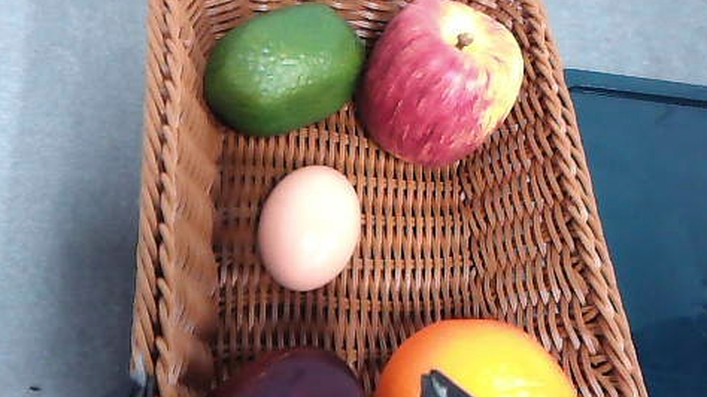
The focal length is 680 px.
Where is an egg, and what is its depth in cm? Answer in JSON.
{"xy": [310, 224], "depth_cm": 28.4}
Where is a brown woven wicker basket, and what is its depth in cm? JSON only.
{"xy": [492, 235], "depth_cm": 33.3}
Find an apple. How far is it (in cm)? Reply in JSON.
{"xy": [440, 85], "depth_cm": 29.5}
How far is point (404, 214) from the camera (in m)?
0.342
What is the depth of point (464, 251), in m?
0.341
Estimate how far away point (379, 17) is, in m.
0.358
